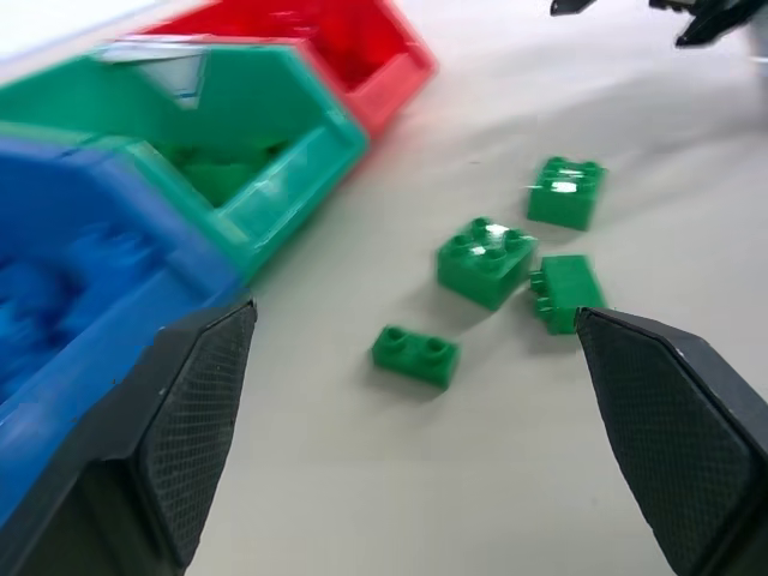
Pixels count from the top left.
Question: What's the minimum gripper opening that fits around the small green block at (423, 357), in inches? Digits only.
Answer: 0.6

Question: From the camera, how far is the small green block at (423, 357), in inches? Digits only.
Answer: 6.8

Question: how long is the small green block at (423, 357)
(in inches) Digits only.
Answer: 1.2

